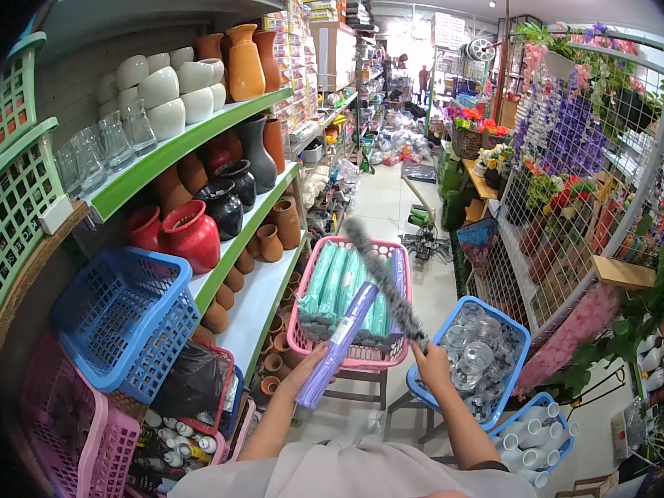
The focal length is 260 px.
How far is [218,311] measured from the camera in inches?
34.16

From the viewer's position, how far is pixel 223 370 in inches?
26.06

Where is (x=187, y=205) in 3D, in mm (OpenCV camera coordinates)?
(-379, -112, 583)

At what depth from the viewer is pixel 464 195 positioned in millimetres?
2304

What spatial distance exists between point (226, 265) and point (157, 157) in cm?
37.1

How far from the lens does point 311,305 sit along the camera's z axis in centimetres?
70.6

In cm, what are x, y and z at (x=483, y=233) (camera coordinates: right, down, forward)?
(90.4, -9.3, 132.8)

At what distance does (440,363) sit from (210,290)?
570mm

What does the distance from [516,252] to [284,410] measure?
1.26m

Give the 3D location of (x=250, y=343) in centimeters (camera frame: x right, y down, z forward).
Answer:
(-31.2, 35.7, 88.1)

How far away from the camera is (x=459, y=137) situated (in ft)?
5.86

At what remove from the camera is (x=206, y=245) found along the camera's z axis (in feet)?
1.85

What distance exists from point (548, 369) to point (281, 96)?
54.84 inches

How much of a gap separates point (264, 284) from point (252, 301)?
10.8 cm

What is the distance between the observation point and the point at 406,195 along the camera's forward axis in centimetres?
274.4

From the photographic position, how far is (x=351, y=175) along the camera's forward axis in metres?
2.30

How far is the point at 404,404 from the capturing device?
104.3 centimetres

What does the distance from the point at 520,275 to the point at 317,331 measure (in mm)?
962
